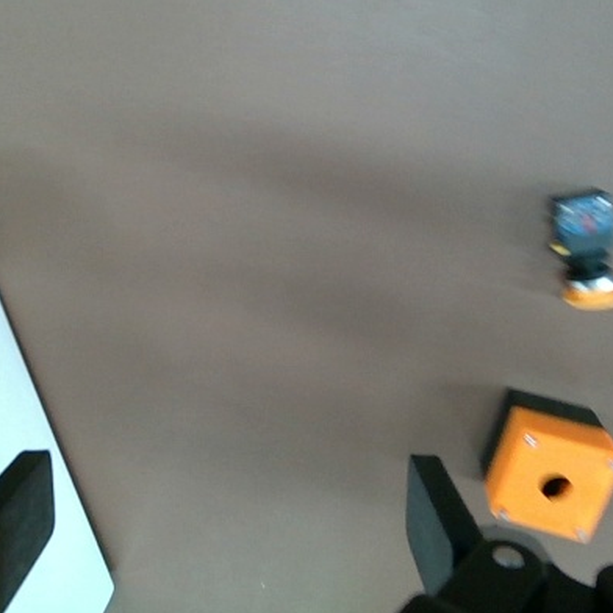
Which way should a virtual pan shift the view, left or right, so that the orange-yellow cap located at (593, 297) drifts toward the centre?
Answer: right
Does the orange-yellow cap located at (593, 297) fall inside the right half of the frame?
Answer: yes
